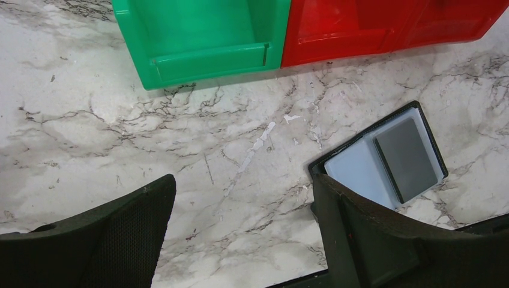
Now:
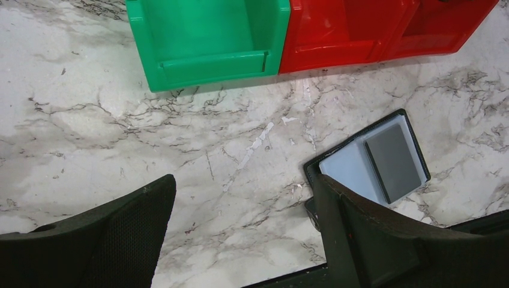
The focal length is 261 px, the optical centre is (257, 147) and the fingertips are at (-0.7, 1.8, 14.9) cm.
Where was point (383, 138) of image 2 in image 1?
[395, 133]
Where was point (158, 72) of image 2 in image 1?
[150, 69]
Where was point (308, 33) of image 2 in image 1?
[312, 23]
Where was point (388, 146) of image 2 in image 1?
[400, 141]
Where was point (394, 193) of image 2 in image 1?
[408, 192]
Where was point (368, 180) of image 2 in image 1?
[379, 178]
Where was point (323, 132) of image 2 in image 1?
[329, 129]
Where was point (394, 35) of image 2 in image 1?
[408, 21]
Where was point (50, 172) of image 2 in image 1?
[45, 182]
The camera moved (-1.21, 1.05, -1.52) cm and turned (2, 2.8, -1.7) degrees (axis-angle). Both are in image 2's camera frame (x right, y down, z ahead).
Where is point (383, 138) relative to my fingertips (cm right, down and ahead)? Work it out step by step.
Match in image 1: (395, 133)
Lens distortion: small
With the camera's turn undone = (395, 133) rotated by (-2, -2.8, 1.7) degrees = (379, 146)
Disparity in y = 146 − 138 = 8 px, too small to triangulate
Depth by eye ≈ 31.2 cm
Right of the camera ≈ 15.3 cm
Down from the camera ≈ -1.1 cm
From the fingertips = (right, down, depth) − fingertips = (15.3, -1.1, 31.2) − (-0.7, 1.8, 14.9) = (16.0, -2.9, 16.3) cm
Would the fingertips close on that exact spot? no
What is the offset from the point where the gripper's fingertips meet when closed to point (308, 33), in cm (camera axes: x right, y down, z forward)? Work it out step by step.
Match in image 1: (312, 23)
Lens distortion: small
With the camera's turn undone = (312, 23) rotated by (-2, -2.8, 1.7) degrees = (301, 37)
Disparity in x = 301 − 308 = -7 px, too small to triangulate
Depth by eye ≈ 29.2 cm
Right of the camera = (x − centre x) × depth ÷ focal length = (308 − 257) × 29.2 ÷ 261 = 5.7 cm
Down from the camera = (y − centre y) × depth ÷ focal length = (33 − 147) × 29.2 ÷ 261 = -12.8 cm
From the fingertips = (right, down, depth) − fingertips = (5.7, -12.8, 29.2) − (-0.7, 1.8, 14.9) = (6.4, -14.6, 14.3) cm
Would the fingertips close on that exact spot? no
